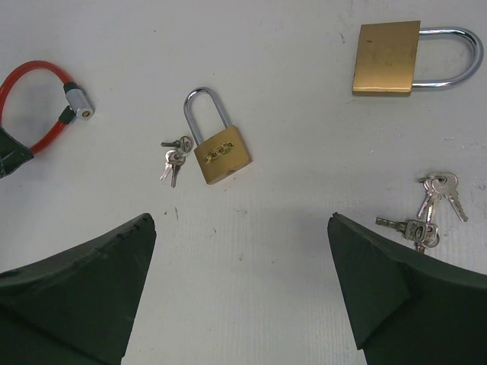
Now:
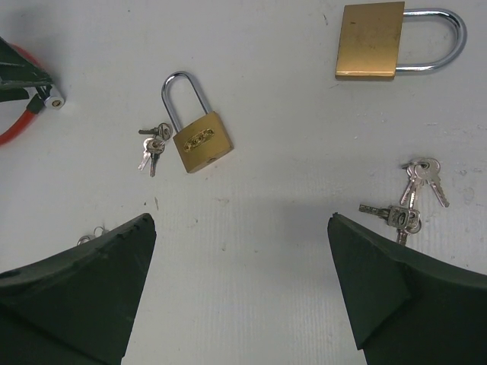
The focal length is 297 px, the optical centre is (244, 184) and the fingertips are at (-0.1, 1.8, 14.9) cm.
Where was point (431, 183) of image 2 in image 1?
[449, 197]
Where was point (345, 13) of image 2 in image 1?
[361, 32]
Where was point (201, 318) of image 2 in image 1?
[217, 328]
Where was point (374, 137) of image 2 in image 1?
[391, 151]
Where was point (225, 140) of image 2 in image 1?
[244, 153]
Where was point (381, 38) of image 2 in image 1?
[397, 55]
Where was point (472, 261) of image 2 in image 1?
out of view
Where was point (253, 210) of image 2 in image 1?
[270, 221]
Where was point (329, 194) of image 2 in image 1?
[345, 207]
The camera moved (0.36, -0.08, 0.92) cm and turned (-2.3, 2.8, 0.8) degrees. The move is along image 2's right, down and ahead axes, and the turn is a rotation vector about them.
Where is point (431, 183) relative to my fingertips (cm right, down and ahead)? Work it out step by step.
Same point in image 1: (449, 197)
Lens distortion: small
With the camera's turn undone = (449, 197) rotated by (2.3, -2.8, -0.8) degrees = (428, 182)
Disparity in x = 428 - 431 = -3 px, too small to triangulate
Depth by eye ≈ 24.5 cm
Right of the camera ≈ 15.6 cm
Down from the camera ≈ -0.1 cm
From the fingertips = (right, down, depth) - fingertips = (15.6, -0.1, 24.5) - (-0.1, 1.8, 14.9) = (15.7, -1.9, 9.6) cm
Between the fingers? no
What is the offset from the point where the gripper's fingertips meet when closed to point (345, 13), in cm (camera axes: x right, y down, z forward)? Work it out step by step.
Same point in image 1: (361, 32)
Lens distortion: small
With the camera's turn undone = (361, 32) rotated by (2.3, -2.8, -0.8) degrees = (345, 18)
Disparity in y = 18 - 13 = 5 px, too small to triangulate
Depth by eye ≈ 26.7 cm
Right of the camera ≈ 9.1 cm
Down from the camera ≈ -15.6 cm
From the fingertips = (right, down, depth) - fingertips = (9.1, -15.6, 26.7) - (-0.1, 1.8, 14.9) = (9.2, -17.4, 11.8) cm
Between the fingers? no
